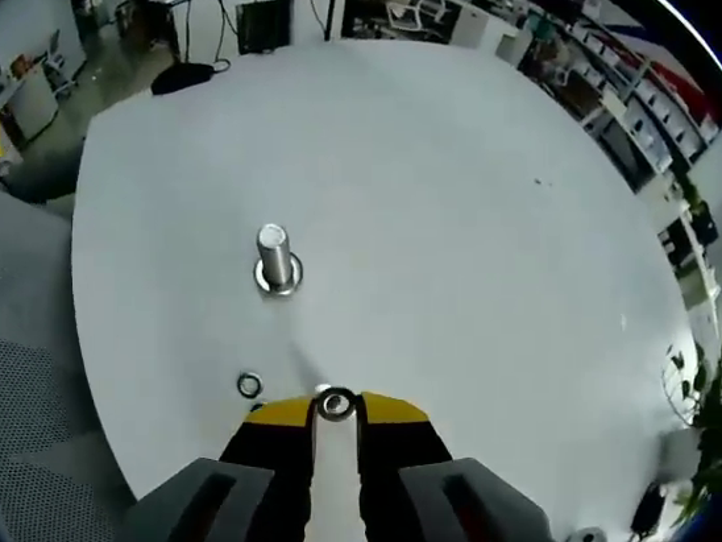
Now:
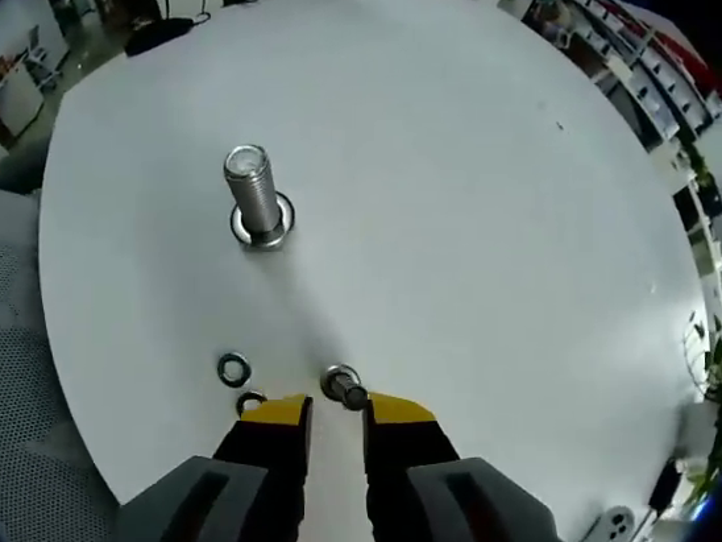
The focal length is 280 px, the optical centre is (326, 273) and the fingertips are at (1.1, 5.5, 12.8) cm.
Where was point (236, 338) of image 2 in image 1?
[253, 361]
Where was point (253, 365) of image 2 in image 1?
[265, 383]
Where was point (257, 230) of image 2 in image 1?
[275, 282]
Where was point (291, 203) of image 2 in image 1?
[300, 261]
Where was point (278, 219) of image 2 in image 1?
[290, 274]
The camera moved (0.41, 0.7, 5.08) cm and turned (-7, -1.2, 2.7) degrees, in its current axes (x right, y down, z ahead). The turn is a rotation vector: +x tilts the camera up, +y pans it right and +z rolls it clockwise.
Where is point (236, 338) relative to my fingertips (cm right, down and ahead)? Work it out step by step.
Same point in image 1: (253, 361)
Lens distortion: small
Corrected for the turn = (253, 361) rotated by (7, 1.2, -2.7) degrees = (265, 327)
Parallax in x = 265 - 236 = 29 px
Pixels from centre = 265 - 326 = -61 px
Depth = (focal length × move right - pixels from centre × move ahead) / parallax = (280 × 0.41 - (-61) × 5.08) / 29 = (114.8 - (-309.88)) / 29 = 424.68 / 29 = 14.6 cm
Right of the camera ≈ -5.0 cm
Down from the camera ≈ 3.6 cm
Offset = (right, down, depth) - fingertips = (-5.0, 3.6, 14.6) - (1.1, 5.5, 12.8) = (-6.1, -1.9, 1.8) cm
Between the fingers? no
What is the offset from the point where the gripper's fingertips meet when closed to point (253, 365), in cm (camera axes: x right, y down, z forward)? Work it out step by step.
Same point in image 1: (265, 383)
Lens distortion: small
Corrected for the turn = (265, 383) rotated by (7, 1.2, -2.7) degrees = (278, 347)
Parallax in x = 278 - 253 = 25 px
Pixels from centre = 278 - 326 = -48 px
Depth = (focal length × move right - pixels from centre × move ahead) / parallax = (280 × 0.41 - (-48) × 5.08) / 25 = (114.8 - (-243.84)) / 25 = 358.64 / 25 = 14.3 cm
Right of the camera ≈ -4.0 cm
Down from the camera ≈ 5.1 cm
Offset = (right, down, depth) - fingertips = (-4.0, 5.1, 14.3) - (1.1, 5.5, 12.8) = (-5.1, -0.4, 1.5) cm
Between the fingers? no
